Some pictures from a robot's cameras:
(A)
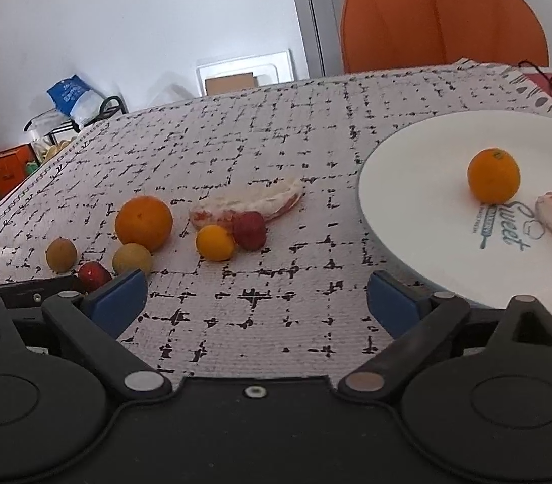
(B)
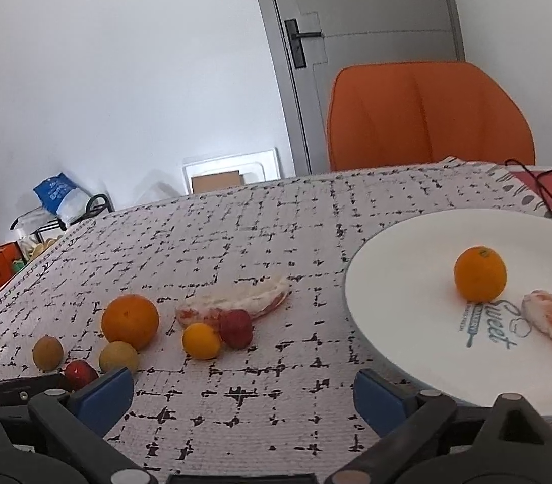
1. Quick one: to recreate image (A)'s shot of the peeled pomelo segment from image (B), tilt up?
no
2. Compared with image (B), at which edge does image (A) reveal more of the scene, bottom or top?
bottom
